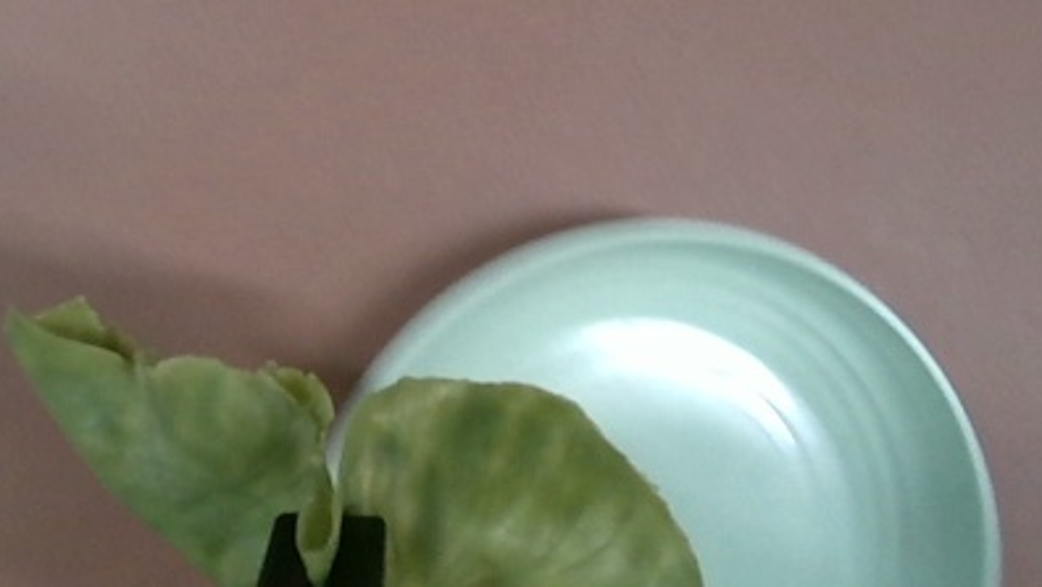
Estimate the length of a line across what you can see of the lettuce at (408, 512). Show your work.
Actual span ≈ 10.9 cm
Endpoints: (75, 443), (698, 573)
Apparent span = sqrt((698 - 75)^2 + (573 - 443)^2) = 636 px
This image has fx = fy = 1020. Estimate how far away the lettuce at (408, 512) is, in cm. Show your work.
Depth = focal length * actual span / apparent span = 1020 * 10.9 / 636 = 17.5 cm
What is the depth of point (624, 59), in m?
0.300
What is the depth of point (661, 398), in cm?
29.8
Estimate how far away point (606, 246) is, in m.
0.278
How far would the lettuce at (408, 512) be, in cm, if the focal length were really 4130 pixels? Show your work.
Depth = focal length * actual span / apparent span = 4130 * 10.9 / 636 = 70.8 cm
